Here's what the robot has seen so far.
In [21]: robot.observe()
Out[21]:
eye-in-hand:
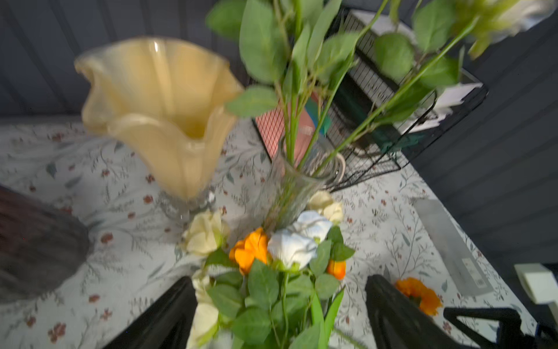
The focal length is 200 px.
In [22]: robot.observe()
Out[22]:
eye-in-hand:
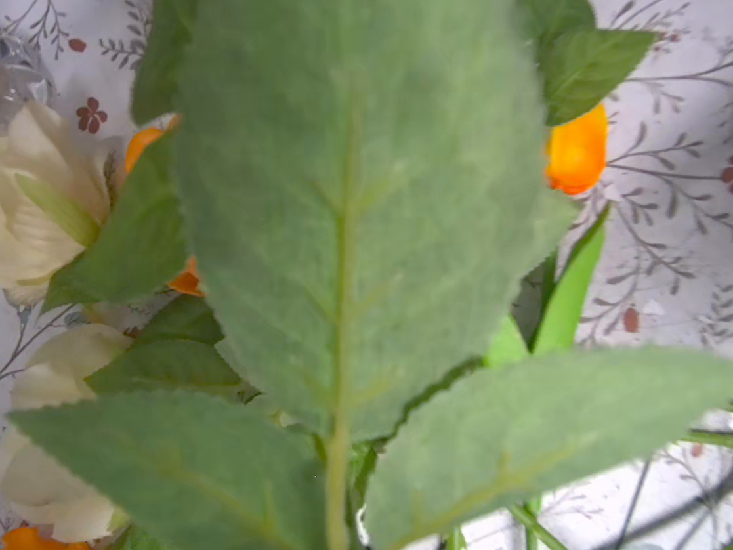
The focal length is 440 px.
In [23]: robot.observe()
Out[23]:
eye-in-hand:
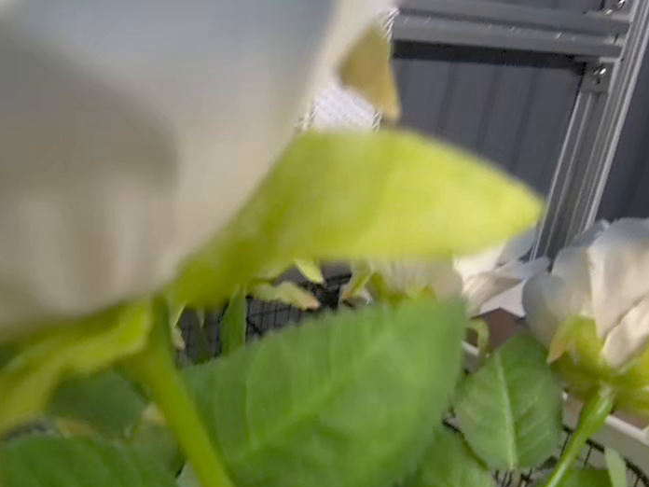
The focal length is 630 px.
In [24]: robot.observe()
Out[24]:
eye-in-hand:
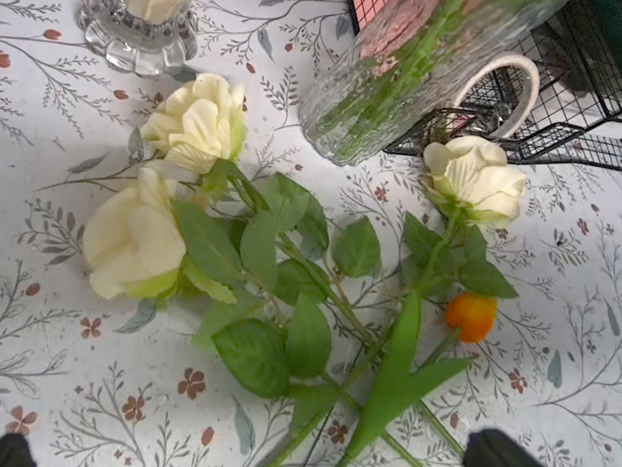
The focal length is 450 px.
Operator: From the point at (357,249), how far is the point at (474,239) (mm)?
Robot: about 122 mm
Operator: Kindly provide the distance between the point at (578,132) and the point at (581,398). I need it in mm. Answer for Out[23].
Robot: about 493 mm
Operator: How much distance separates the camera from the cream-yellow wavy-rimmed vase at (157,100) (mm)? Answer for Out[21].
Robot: about 234 mm
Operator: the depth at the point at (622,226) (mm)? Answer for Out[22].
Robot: about 209 mm
